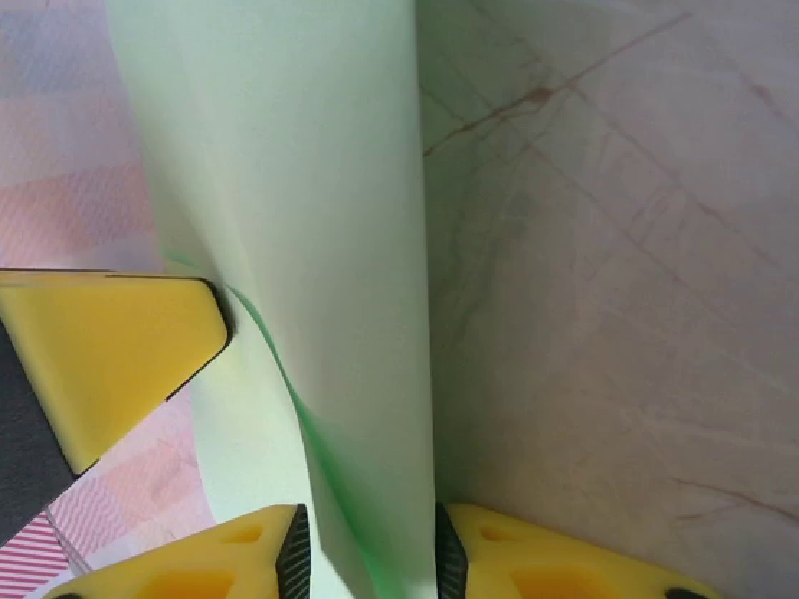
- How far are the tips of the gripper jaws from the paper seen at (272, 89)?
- 7.2 centimetres
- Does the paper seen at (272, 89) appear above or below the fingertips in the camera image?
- above
